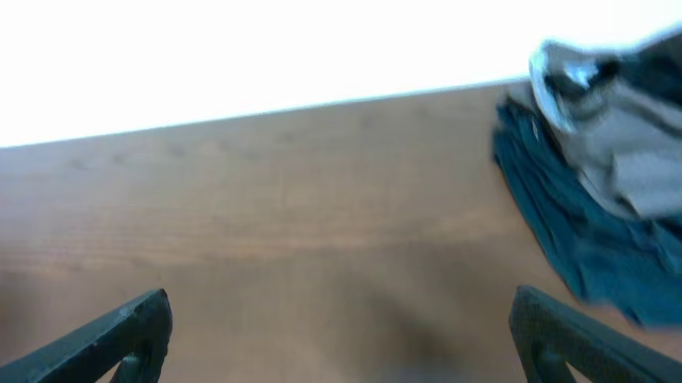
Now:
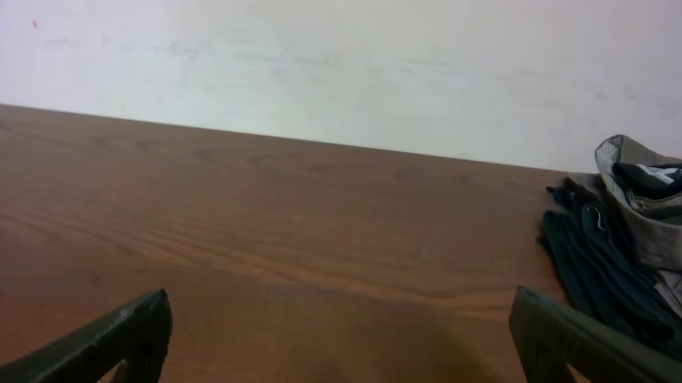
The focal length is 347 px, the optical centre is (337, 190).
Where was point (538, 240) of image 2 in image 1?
[491, 158]
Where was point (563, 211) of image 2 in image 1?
[507, 127]
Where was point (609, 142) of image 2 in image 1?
[540, 49]
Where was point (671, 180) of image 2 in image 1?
[588, 82]
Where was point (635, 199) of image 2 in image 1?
[563, 103]
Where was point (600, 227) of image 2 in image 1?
[536, 137]
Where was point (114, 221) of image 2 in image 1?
[119, 240]
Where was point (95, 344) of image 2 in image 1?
on the gripper
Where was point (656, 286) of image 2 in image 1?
[581, 181]
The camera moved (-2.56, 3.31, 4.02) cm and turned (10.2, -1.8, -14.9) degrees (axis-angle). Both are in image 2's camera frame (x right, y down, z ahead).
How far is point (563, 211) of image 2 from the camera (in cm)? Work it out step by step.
Match in image 1: (507, 127)
Lens distortion: small
With the camera's turn undone = (507, 127) rotated by (-10.2, 1.8, 14.9) degrees = (522, 236)
Parallax in x = 522 - 563 = -41 px
Pixels from centre = 522 - 337 = 185 px
Depth = (focal length * move right - pixels from centre * move ahead) / parallax = (347 * (-2.56) - 185 * 4.02) / (-41) = (-888.32 - 743.7) / (-41) = -1632.02 / (-41) = 39.8 cm
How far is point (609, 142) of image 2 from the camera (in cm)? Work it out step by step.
Match in image 1: (540, 49)
Lens distortion: small
With the camera's turn undone = (540, 49) rotated by (-10.2, 1.8, 14.9) degrees = (567, 170)
Parallax in x = 567 - 609 = -42 px
Pixels from centre = 567 - 337 = 230 px
Depth = (focal length * move right - pixels from centre * move ahead) / parallax = (347 * (-2.56) - 230 * 4.02) / (-42) = (-888.32 - 924.6) / (-42) = -1812.92 / (-42) = 43.2 cm
